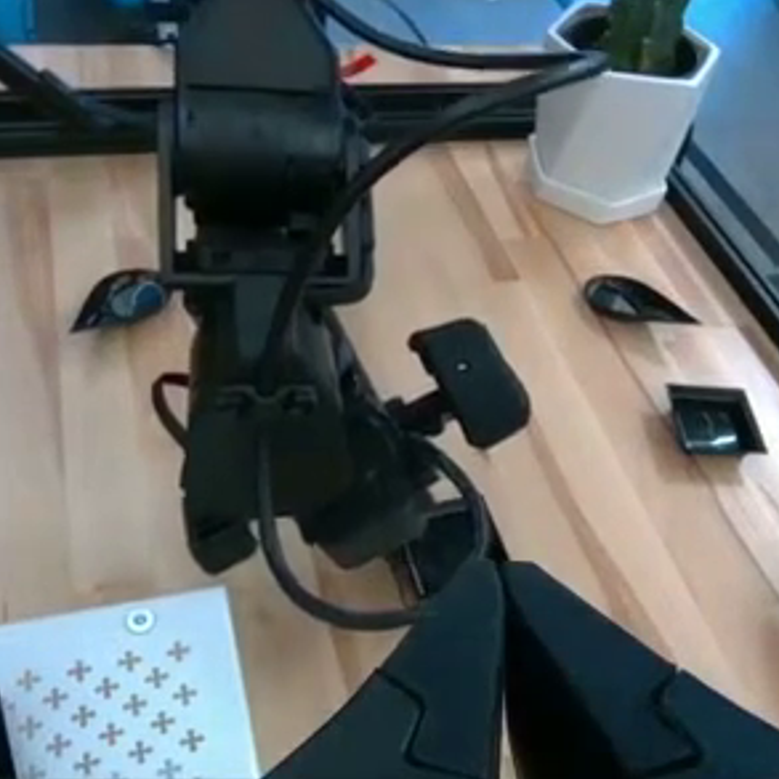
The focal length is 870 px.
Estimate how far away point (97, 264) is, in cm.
64.1
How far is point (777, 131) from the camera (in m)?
2.893
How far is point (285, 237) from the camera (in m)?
0.337
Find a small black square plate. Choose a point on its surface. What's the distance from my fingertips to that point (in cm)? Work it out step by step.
Where the fingertips would meet: pixel (522, 607), depth ≈ 10.9 cm
Small black square plate: pixel (716, 426), depth ≈ 61.4 cm
Forward = object depth − fingertip depth = 61.4 − 10.9 = 50.5 cm
Right of the fingertips ≈ 18.8 cm
Down from the fingertips ≈ -4.3 cm
Straight-line distance = √(forward² + right² + down²) = √(50.5² + 18.8² + (-4.3)²) = 54.1 cm
